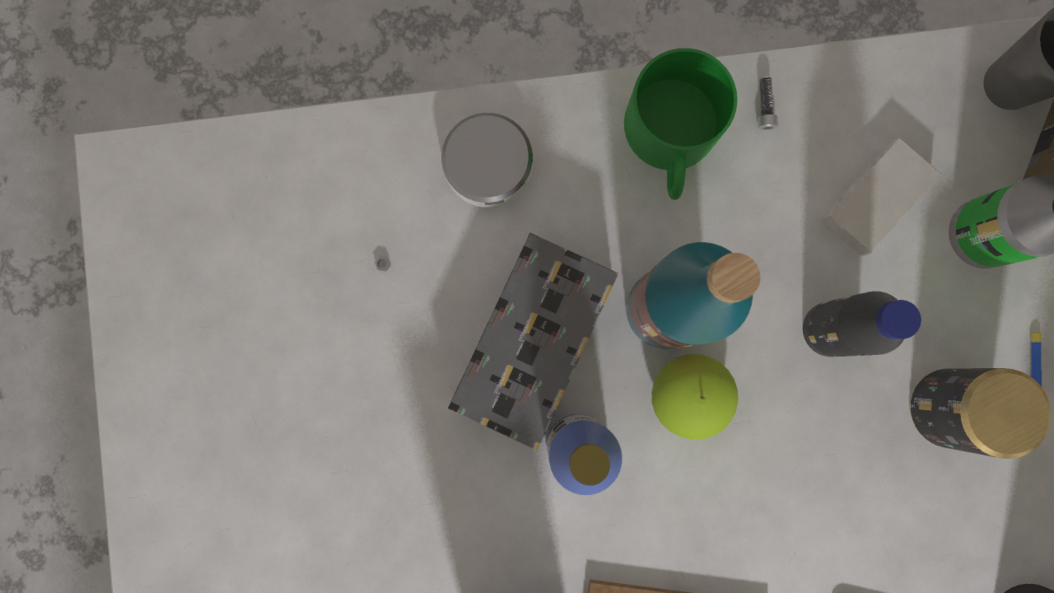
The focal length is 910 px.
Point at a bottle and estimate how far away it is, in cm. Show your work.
Pixel: (583, 455)
Opposite edges: (557, 480), (608, 429)
Span in pixels = sqrt((608 - 557)**2 + (480 - 429)**2) = 72 px
Physical span ~ 5.7 cm
Distance from the camera = focal length * physical span / span in pixels = 910 * 5.7 / 72 = 72.0 cm
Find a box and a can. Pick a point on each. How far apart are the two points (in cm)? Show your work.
Box: pixel (533, 341), depth ~ 80.3 cm
Can: pixel (487, 160), depth ~ 84.4 cm
Offset in the image plane ~ 17.1 cm
Depth offset = 84.4 - 80.3 = 4.1 cm
Straight-line distance = sqrt(offset in the image plane**2 + depth offset**2) = sqrt(17.1**2 + 4.1**2) = 17.6 cm
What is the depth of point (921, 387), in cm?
84.2
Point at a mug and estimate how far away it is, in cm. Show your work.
Pixel: (679, 112)
Opposite edges: (642, 160), (714, 57)
Span in pixels = sqrt((714 - 642)**2 + (160 - 57)**2) = 126 px
Physical span ~ 11.3 cm
Distance from the camera = focal length * physical span / span in pixels = 910 * 11.3 / 126 = 81.6 cm
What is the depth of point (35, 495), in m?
1.618
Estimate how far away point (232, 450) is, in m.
0.859
